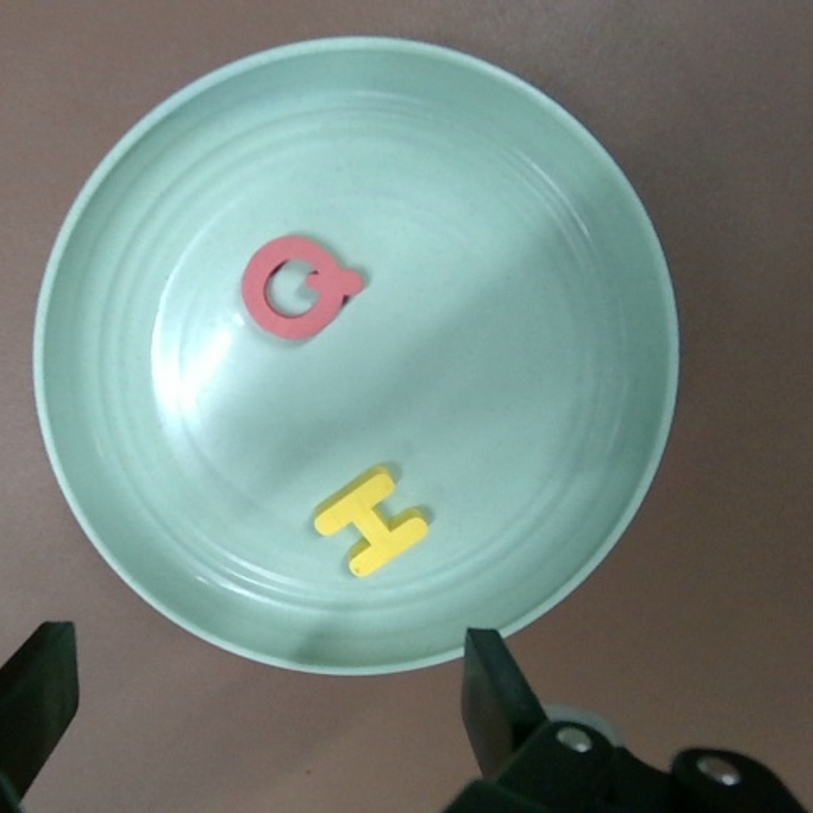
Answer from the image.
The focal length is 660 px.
[request] alignment move for the plate at (529, 339)? Measure in cm.
[reply] right 8.2 centimeters, up 8.2 centimeters
[request] Please report the distance between the lens and the plate at (529, 339). Measure in cm.
[reply] approx. 21.9 centimeters
